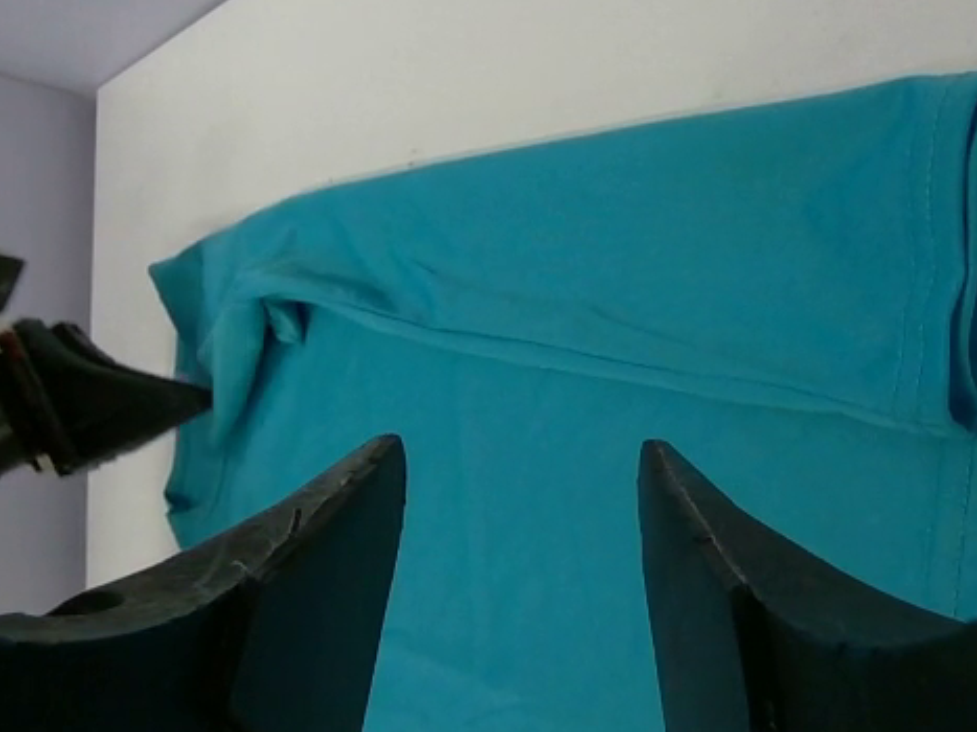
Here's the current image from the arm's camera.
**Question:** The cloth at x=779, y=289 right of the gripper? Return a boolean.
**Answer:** True

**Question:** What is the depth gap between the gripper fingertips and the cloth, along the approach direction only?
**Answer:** 97 mm

